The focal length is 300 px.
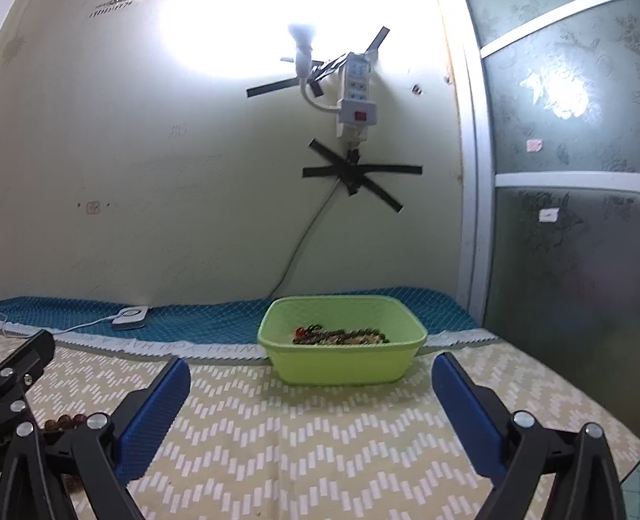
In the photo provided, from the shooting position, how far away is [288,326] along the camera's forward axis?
38.9 cm

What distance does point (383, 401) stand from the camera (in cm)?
24.8

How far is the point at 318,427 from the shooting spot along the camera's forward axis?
0.21m

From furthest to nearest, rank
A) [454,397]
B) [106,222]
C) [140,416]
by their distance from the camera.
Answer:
1. [106,222]
2. [454,397]
3. [140,416]

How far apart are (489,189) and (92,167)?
0.76 meters

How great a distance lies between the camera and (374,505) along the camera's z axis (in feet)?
0.44

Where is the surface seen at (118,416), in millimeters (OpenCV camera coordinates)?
(-57, 44, 61)

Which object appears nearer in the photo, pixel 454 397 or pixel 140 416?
pixel 140 416

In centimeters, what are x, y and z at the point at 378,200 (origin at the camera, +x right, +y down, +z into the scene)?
(10.8, -11.1, 53.4)

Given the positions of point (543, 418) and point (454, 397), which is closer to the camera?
point (454, 397)

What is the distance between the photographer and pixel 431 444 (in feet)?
0.61

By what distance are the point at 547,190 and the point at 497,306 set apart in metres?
0.24

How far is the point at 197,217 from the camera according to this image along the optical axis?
0.48 m

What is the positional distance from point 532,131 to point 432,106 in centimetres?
22.4

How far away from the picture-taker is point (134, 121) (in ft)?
1.40

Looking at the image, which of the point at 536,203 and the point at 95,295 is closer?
the point at 536,203

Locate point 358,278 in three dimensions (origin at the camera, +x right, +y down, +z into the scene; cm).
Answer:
(7.3, 3.4, 55.0)

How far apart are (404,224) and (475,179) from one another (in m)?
0.18

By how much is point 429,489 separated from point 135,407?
184 mm

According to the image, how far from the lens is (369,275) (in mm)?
553

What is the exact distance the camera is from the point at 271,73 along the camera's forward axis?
46.0cm

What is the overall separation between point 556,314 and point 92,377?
0.66 meters

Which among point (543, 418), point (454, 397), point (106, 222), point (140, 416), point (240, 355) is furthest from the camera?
point (106, 222)
